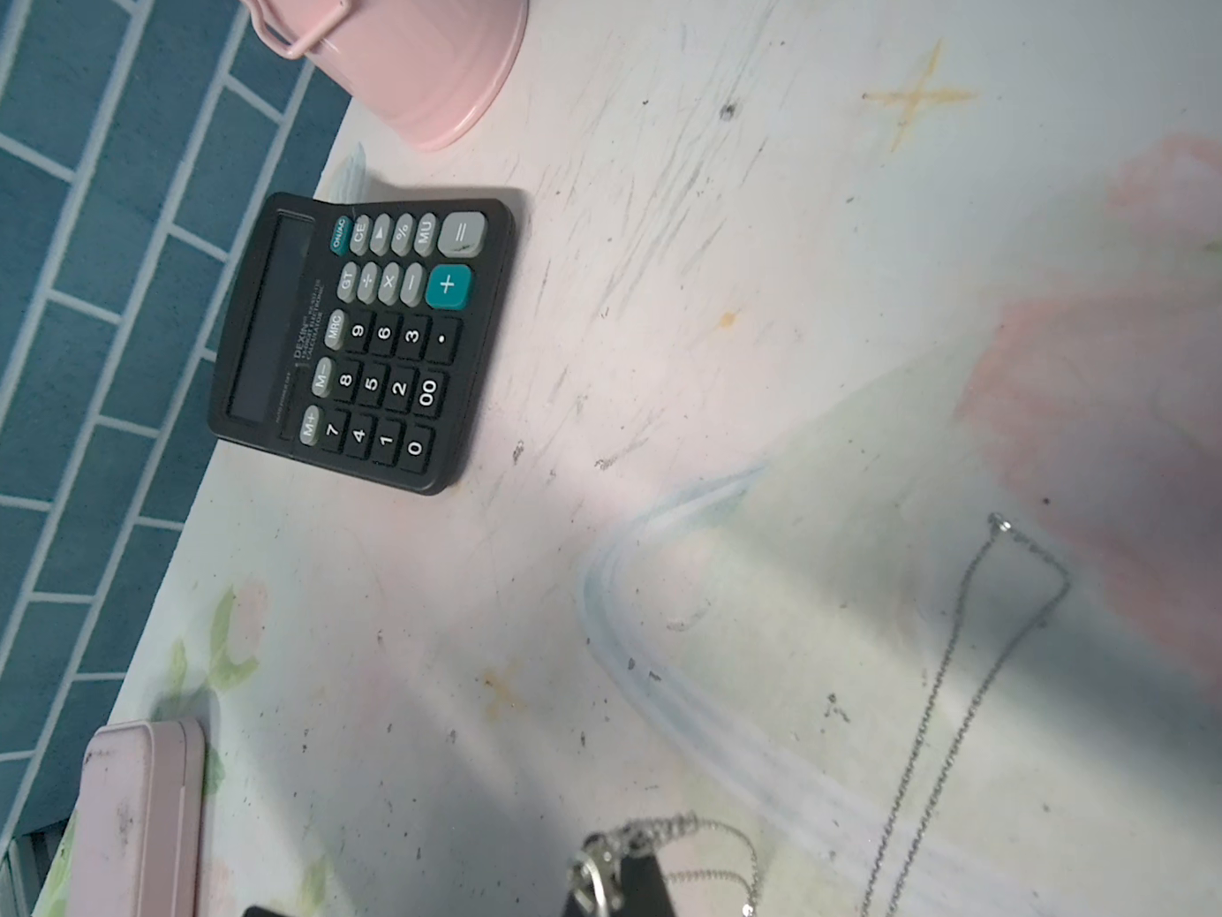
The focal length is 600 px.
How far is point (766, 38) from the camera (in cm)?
20.3
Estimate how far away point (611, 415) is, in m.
0.213
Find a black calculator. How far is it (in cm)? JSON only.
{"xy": [362, 312], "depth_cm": 26.8}
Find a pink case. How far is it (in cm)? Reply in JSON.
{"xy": [145, 761], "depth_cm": 30.5}
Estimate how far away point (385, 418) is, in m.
0.256
